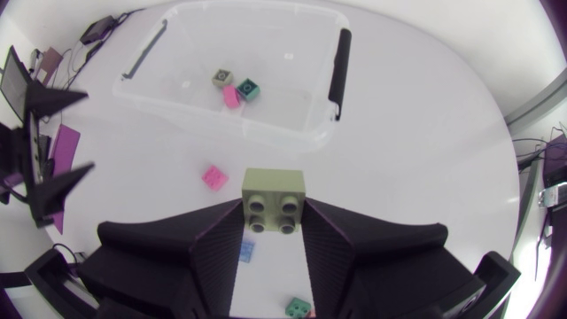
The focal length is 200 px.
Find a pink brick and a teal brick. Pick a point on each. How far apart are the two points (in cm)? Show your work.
Pink brick: pixel (231, 97), depth: about 35.0 cm
Teal brick: pixel (250, 87), depth: about 35.1 cm
Gap in the image plane: about 3.9 cm
Depth gap = 35.1 - 35.0 = 0.1 cm
Distance = sqrt(gap in the image plane^2 + depth gap^2) = sqrt(3.9^2 + 0.1^2) = 3.9 cm
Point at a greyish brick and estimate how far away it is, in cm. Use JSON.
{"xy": [222, 79], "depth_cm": 36.8}
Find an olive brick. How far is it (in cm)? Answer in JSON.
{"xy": [272, 203], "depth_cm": 9.8}
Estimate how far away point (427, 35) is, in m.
0.412
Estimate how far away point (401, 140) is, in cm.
32.9
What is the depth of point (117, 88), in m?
0.201
